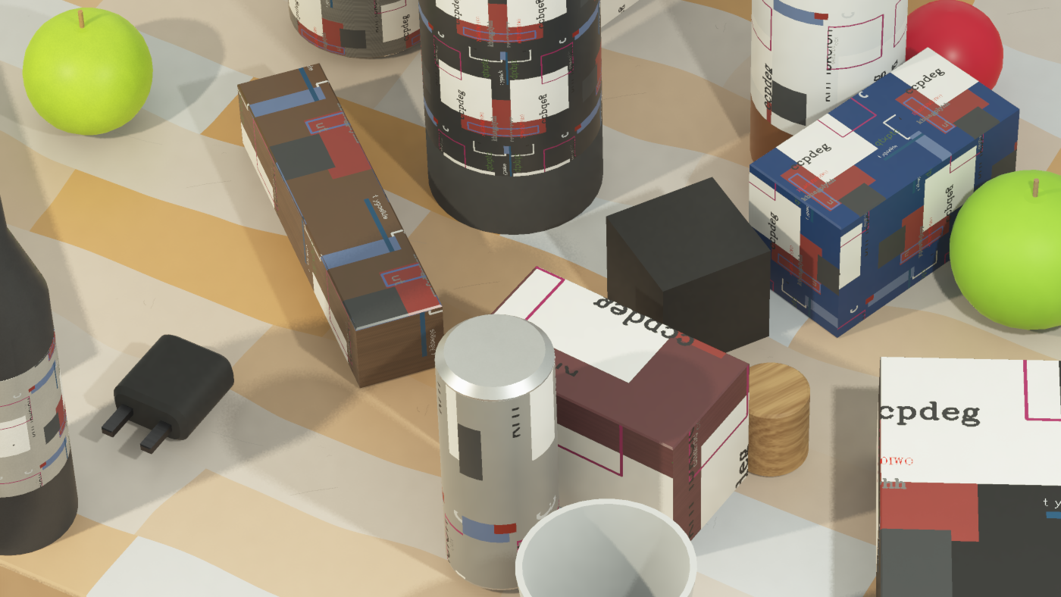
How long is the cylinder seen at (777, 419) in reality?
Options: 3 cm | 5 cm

5 cm

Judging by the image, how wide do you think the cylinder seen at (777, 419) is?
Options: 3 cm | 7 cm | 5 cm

3 cm

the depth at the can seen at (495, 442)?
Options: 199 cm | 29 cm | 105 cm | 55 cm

199 cm

